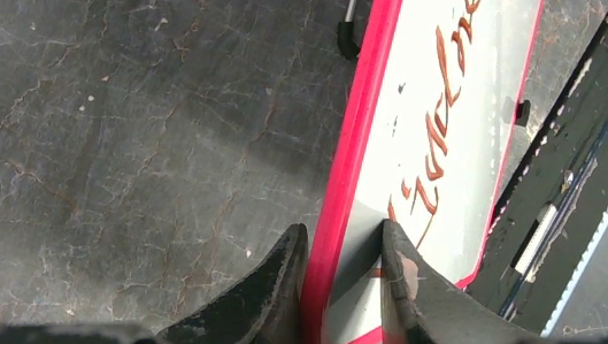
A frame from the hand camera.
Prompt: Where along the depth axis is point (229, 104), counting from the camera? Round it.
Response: 32 centimeters.

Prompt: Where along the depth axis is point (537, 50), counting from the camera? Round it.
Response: 41 centimeters.

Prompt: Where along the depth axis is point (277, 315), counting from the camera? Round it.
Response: 9 centimeters.

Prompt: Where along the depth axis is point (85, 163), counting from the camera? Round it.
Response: 29 centimeters.

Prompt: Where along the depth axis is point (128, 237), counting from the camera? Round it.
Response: 30 centimeters.

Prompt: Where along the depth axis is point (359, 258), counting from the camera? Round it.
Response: 13 centimeters.

